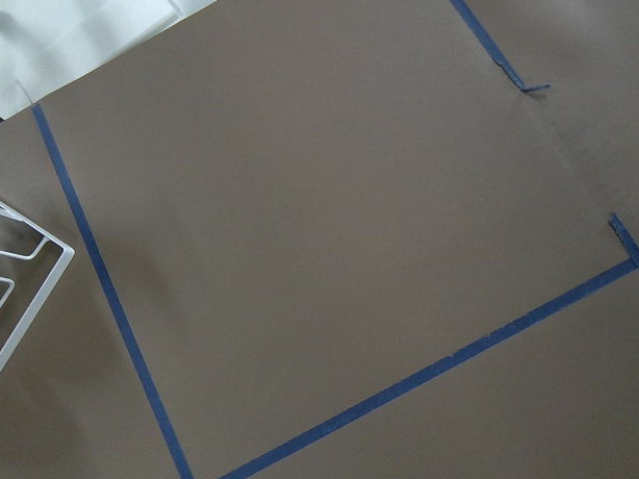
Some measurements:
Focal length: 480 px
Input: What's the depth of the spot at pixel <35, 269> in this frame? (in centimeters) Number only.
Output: 44.5
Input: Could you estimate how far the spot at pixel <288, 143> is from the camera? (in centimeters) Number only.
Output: 43.6
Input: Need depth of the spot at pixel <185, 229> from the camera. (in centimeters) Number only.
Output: 43.4
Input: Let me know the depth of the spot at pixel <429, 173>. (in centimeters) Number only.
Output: 41.3
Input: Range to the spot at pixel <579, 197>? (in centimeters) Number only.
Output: 39.2
